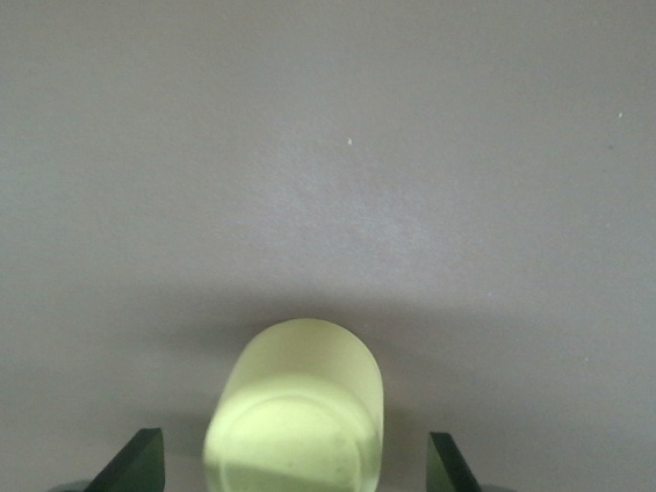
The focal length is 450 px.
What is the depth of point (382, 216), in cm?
22.0
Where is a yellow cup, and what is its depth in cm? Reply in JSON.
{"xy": [294, 440], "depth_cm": 13.7}
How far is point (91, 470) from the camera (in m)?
0.225
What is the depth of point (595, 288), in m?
0.218
